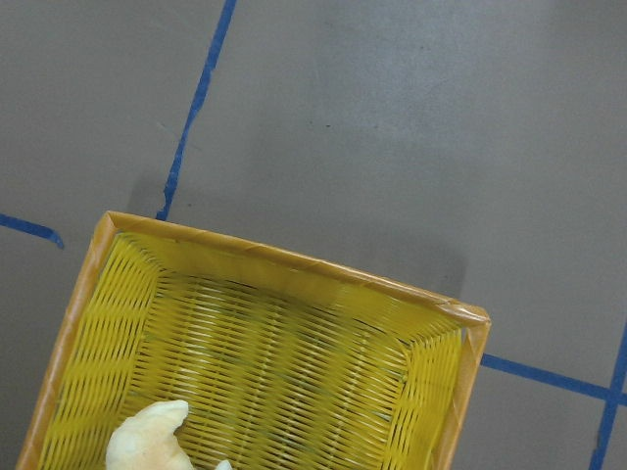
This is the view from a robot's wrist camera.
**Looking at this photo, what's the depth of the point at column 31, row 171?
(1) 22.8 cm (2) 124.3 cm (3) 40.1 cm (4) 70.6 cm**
3

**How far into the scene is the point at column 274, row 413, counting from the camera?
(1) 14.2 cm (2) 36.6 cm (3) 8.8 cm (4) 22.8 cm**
2

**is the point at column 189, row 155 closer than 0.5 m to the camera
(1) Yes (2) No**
1

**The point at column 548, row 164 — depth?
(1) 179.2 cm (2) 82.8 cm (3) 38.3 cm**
3

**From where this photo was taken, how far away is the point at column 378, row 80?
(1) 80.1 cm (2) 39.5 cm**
2

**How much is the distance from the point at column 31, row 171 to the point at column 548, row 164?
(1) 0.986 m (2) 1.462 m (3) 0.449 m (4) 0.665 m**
3

